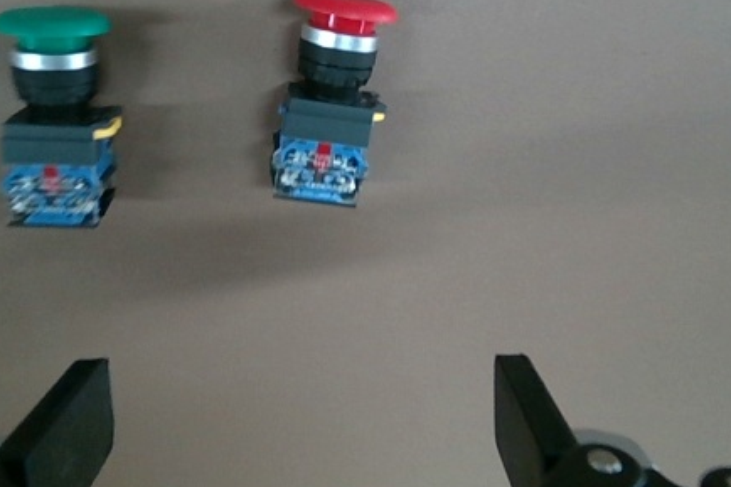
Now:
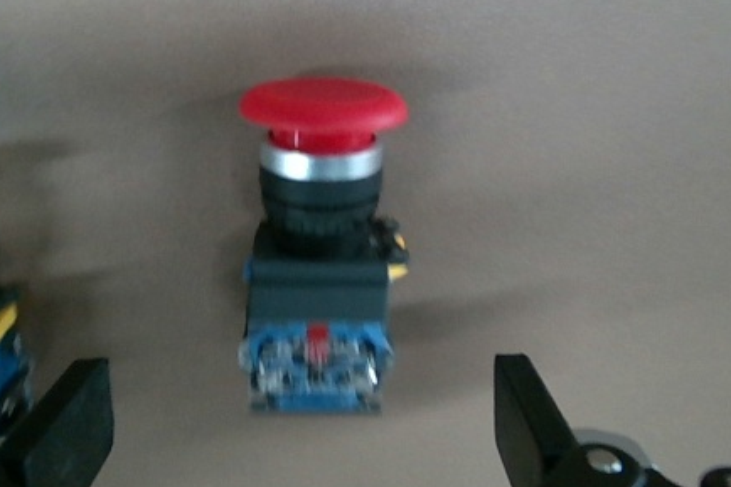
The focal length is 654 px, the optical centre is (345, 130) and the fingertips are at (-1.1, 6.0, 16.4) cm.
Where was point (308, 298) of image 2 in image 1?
[321, 125]
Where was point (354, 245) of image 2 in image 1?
[353, 96]
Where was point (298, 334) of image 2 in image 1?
[312, 148]
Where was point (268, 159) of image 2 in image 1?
[308, 34]
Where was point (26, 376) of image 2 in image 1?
[114, 171]
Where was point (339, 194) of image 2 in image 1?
[350, 60]
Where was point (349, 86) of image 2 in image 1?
out of view
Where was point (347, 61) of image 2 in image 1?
out of view
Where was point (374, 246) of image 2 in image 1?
[364, 102]
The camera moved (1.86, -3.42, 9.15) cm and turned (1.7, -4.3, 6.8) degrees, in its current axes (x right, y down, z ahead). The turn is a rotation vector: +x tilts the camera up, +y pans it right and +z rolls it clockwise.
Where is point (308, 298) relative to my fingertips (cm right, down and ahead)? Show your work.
Match in image 1: (321, 125)
Lens distortion: small
Without the rotation = (321, 125) rotated by (-1.7, 4.3, -6.8) degrees = (371, 144)
Parallax in y = 144 − 298 = -154 px
Pixels from centre = 144 − 130 = 14 px
Depth = (focal length × move down − pixels from centre × move ahead) / parallax = (654 × (-3.42) − 14 × 9.15) / (-154) = (-2236.68 − 128.1) / (-154) = -2364.78 / (-154) = 15.4 cm
Right of the camera = (x − centre x) × depth / focal length = (308 − 345) × 15.4 / 654 = -0.9 cm
Down from the camera = (y − centre y) × depth / focal length = (298 − 130) × 15.4 / 654 = 4.0 cm
From the fingertips = (right, down, depth) − fingertips = (-0.9, 4.0, 15.4) − (-1.1, 6.0, 16.4) = (0.2, -2.0, -1.0) cm
Is that point where the fingertips would close? no
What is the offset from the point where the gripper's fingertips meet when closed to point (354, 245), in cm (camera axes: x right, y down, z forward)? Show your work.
Match in image 1: (353, 96)
Lens distortion: small
Without the rotation = (353, 96) rotated by (-1.7, 4.3, -6.8) degrees = (399, 112)
Parallax in y = 112 − 245 = -133 px
Pixels from centre = 112 − 130 = -18 px
Depth = (focal length × move down − pixels from centre × move ahead) / parallax = (654 × (-3.42) − (-18) × 9.15) / (-133) = (-2236.68 − (-164.7)) / (-133) = -2071.98 / (-133) = 15.6 cm
Right of the camera = (x − centre x) × depth / focal length = (354 − 345) × 15.6 / 654 = 0.2 cm
Down from the camera = (y − centre y) × depth / focal length = (245 − 130) × 15.6 / 654 = 2.7 cm
From the fingertips = (right, down, depth) − fingertips = (0.2, 2.7, 15.6) − (-1.1, 6.0, 16.4) = (1.3, -3.3, -0.8) cm
Is that point where the fingertips would close? no
